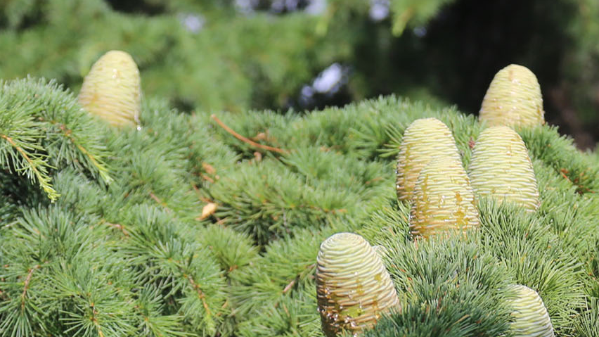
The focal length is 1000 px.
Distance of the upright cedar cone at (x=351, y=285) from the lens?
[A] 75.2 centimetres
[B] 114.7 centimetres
A
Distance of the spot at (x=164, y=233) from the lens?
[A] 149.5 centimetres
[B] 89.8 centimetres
B
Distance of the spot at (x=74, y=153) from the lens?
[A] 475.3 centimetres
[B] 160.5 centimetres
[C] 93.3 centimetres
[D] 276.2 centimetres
C
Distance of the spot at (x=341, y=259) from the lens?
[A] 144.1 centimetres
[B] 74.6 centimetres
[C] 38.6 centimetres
B
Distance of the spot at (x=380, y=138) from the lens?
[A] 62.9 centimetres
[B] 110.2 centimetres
B
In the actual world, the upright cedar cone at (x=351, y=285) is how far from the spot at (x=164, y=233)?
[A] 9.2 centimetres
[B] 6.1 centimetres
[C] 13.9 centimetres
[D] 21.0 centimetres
D
